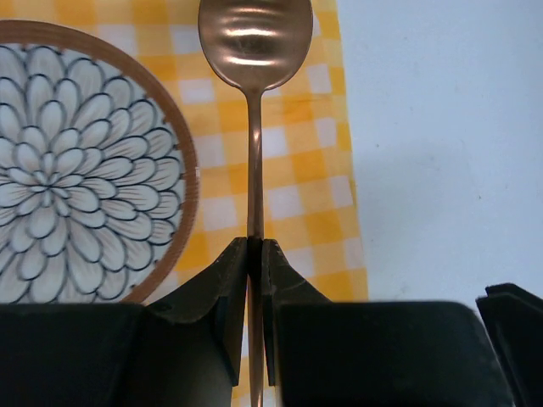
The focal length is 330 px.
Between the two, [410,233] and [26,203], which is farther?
[410,233]

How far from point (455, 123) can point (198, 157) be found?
0.26 metres

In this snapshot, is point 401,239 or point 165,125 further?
point 401,239

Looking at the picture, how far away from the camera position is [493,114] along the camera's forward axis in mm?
348

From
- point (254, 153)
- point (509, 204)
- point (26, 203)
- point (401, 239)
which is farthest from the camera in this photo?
point (509, 204)

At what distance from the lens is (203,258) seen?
25.6 centimetres

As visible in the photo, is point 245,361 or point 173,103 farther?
point 245,361

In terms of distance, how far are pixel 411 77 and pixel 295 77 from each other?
0.13m

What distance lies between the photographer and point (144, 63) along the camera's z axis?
25.2cm

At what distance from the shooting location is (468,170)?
33.3 centimetres

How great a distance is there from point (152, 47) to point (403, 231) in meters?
0.27

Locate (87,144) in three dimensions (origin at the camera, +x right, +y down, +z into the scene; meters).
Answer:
(-0.135, -0.046, 0.239)

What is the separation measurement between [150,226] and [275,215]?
0.313ft

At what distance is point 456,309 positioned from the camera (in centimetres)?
3.4

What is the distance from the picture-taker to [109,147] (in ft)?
0.79

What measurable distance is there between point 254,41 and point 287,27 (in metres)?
0.02

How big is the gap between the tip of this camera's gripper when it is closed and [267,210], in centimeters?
12.1

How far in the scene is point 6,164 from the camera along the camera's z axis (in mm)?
225

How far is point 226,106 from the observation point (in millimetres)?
265

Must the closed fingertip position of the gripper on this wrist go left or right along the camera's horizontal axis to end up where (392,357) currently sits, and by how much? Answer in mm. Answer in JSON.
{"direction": "right", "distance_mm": 17}

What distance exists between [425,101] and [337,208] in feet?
0.51

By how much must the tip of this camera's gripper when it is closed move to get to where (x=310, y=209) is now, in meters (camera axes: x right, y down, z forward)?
(0.035, -0.016, 0.119)

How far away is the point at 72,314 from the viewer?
0.03 m

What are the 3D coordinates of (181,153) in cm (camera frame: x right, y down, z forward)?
(-6.5, -3.9, 23.4)

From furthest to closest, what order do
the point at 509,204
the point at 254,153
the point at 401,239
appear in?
the point at 509,204
the point at 401,239
the point at 254,153

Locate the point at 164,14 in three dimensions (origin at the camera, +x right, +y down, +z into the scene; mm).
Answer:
(-86, -152, 259)

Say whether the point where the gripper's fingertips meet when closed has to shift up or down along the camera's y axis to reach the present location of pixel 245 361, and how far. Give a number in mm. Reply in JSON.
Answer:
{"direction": "down", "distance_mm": 100}
